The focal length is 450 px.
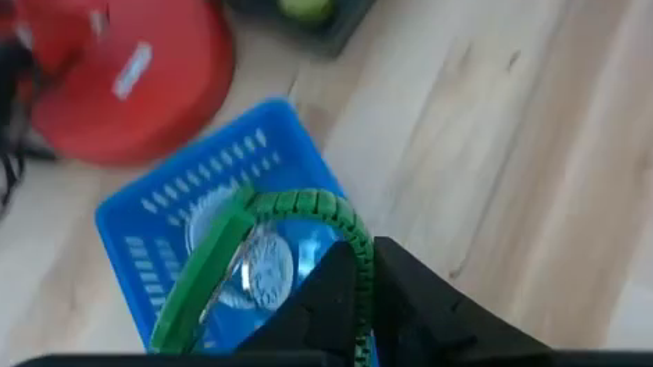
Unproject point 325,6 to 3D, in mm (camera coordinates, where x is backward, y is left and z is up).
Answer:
(-278, 0, 110)

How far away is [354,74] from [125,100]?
14.3 centimetres

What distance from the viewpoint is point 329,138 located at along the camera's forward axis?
0.906 feet

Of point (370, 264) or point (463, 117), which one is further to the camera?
point (463, 117)

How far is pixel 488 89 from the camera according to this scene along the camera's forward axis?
0.268 metres

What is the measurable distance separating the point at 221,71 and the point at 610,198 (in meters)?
0.237

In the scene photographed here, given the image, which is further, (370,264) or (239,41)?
(239,41)

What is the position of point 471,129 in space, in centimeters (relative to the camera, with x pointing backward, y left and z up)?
(-26.3, -8.5, 3.1)

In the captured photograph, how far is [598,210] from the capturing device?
0.791ft

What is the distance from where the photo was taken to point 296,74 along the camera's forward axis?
0.955 ft

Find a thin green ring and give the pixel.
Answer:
[273, 209]

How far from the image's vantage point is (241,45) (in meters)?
0.303

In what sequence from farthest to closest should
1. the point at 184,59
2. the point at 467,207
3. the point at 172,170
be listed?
the point at 184,59 > the point at 467,207 > the point at 172,170

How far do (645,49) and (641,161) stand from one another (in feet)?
0.227

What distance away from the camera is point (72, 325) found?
27.2 centimetres

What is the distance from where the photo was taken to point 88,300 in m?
0.275

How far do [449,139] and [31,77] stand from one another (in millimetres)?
264

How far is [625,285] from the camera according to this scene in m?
0.230
